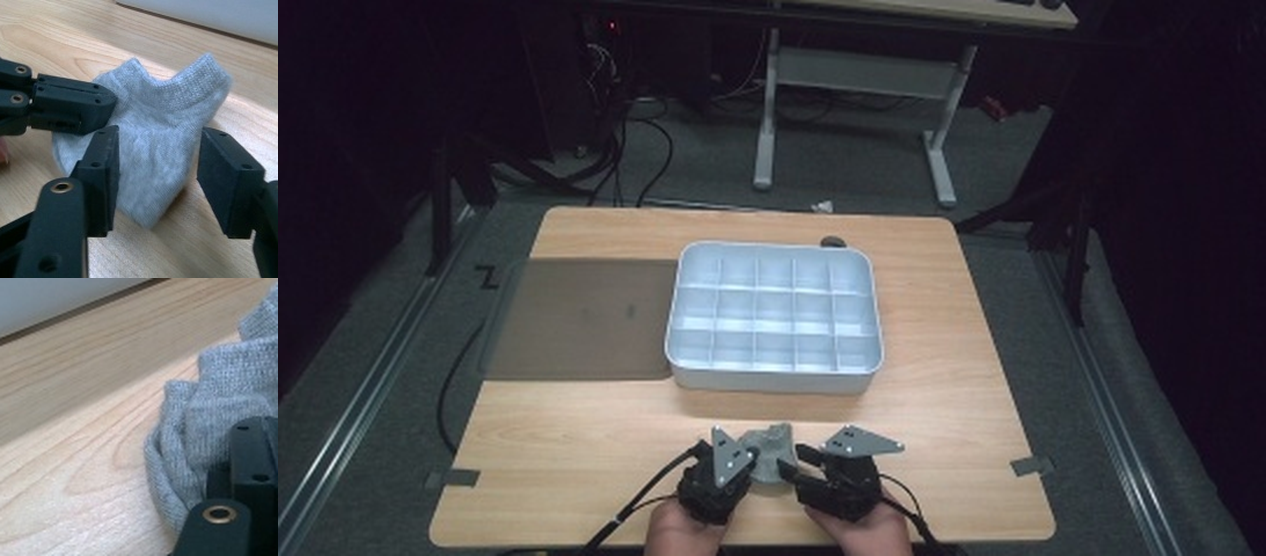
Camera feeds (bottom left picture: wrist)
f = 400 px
Estimate the true distance between the point at <105, 440> and the point at <59, 503>. A rough figure will do.
Approx. 0.02 m.
The point at <76, 536> is how far from the camera? A rough figure will do.
Approx. 0.11 m.
Can you measure the point at <59, 391> to the point at <76, 536>? A rough figure will do.
Approx. 0.05 m.
